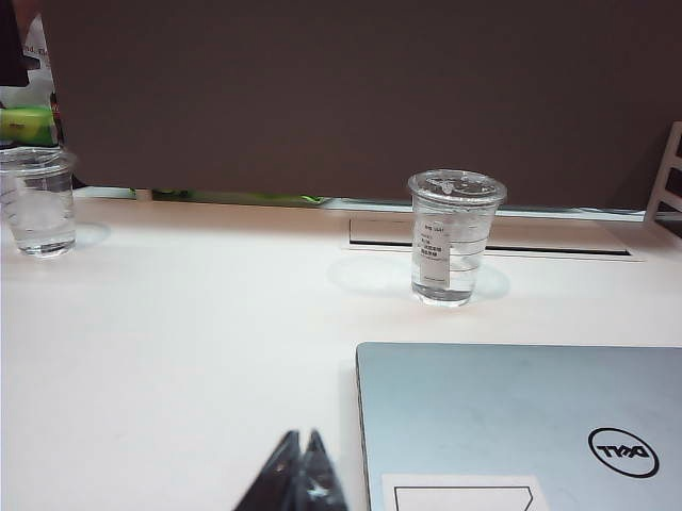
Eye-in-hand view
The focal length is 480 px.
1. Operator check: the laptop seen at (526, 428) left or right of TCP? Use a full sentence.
With respect to the fingers, the laptop seen at (526, 428) is located on the right.
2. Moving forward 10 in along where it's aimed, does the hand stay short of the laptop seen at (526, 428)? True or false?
False
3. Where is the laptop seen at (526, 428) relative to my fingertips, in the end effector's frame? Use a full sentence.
In the end effector's frame, the offset from the fingertips to the laptop seen at (526, 428) is 4.8 in right, 6.7 in down and 6.2 in forward.
